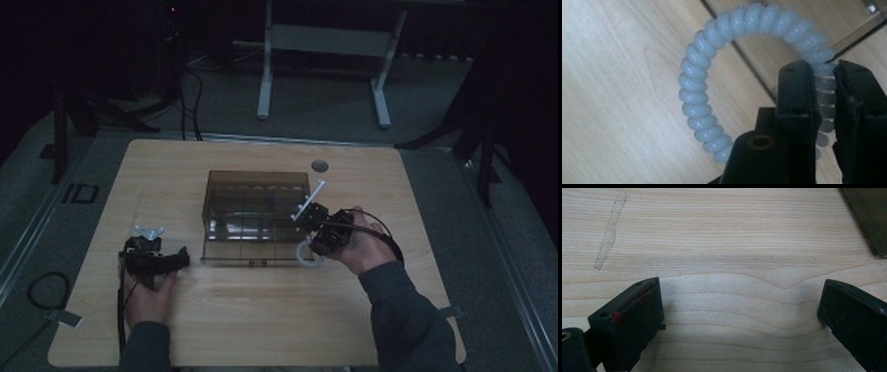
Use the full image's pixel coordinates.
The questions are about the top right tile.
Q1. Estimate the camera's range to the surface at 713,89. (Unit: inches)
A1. About 9.0 inches from the camera.

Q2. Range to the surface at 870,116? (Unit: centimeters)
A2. Close to 7.0 centimeters.

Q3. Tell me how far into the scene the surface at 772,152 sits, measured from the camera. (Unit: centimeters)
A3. It's about 6.9 centimeters away.

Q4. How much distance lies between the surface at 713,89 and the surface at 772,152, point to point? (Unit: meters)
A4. Roughly 0.162 meters in a straight line.

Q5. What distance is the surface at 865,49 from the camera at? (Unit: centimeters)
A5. I'd estimate 22.1 centimeters.

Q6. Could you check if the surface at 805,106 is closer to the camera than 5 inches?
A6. Yes.

